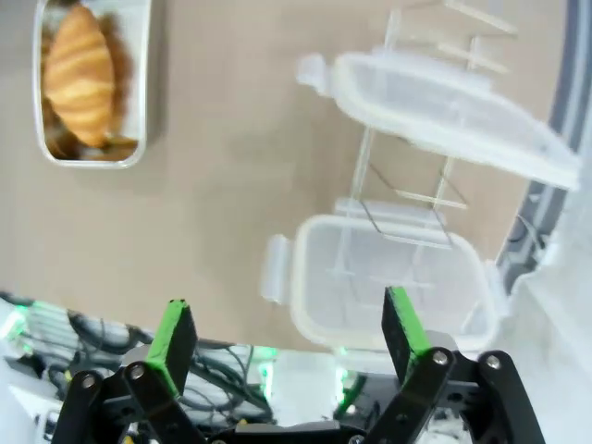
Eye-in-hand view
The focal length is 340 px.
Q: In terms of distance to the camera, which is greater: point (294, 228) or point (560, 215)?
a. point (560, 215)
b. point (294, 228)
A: a. point (560, 215)
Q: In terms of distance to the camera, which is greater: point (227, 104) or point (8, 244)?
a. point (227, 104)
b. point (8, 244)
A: b. point (8, 244)
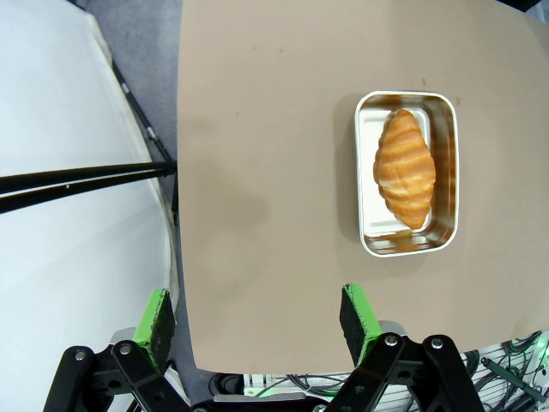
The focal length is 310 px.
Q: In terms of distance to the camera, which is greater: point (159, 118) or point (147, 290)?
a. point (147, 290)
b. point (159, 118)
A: b. point (159, 118)
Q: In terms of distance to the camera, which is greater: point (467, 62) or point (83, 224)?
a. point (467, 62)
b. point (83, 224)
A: b. point (83, 224)
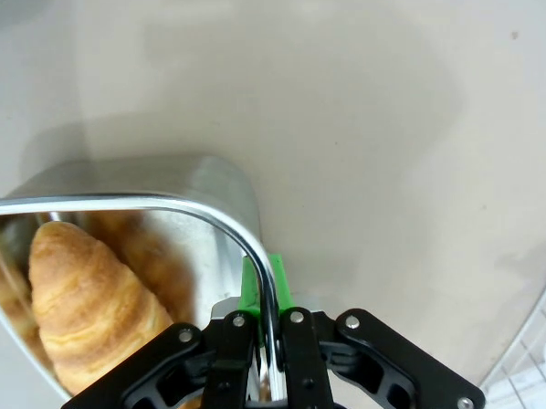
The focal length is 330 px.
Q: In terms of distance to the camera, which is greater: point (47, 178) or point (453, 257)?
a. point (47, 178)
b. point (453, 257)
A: b. point (453, 257)
